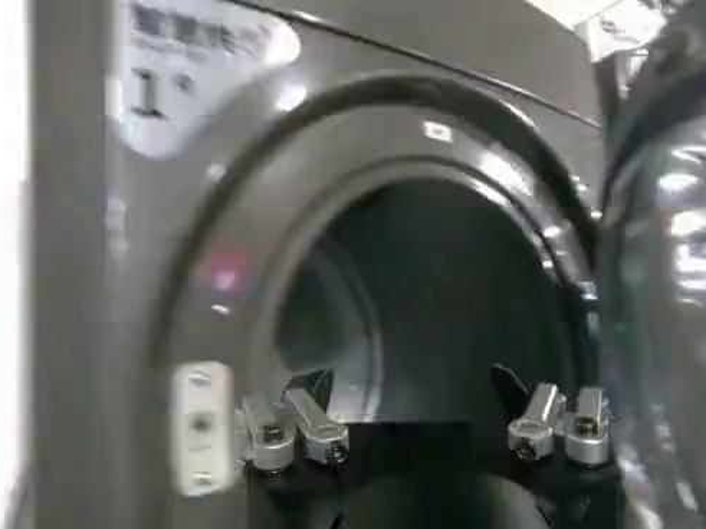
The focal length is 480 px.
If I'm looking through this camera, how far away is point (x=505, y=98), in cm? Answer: about 50.9cm
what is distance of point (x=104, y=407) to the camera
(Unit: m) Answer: about 0.288m
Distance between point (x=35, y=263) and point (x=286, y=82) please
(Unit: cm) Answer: about 20.9cm
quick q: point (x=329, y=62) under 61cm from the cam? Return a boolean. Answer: true
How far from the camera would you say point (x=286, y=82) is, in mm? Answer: about 371mm
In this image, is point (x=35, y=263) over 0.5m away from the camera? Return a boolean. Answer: false
